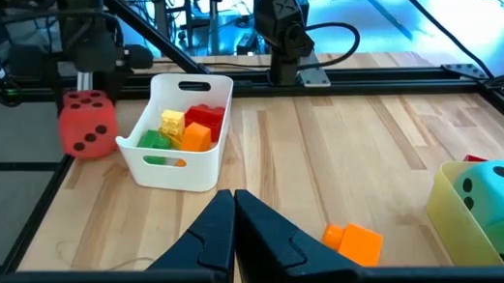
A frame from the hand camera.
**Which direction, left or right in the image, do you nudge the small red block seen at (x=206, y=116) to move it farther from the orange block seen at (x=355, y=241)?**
left

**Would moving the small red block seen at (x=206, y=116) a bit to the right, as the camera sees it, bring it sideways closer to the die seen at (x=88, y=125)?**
no

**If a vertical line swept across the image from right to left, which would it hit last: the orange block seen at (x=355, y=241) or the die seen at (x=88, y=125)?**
the die

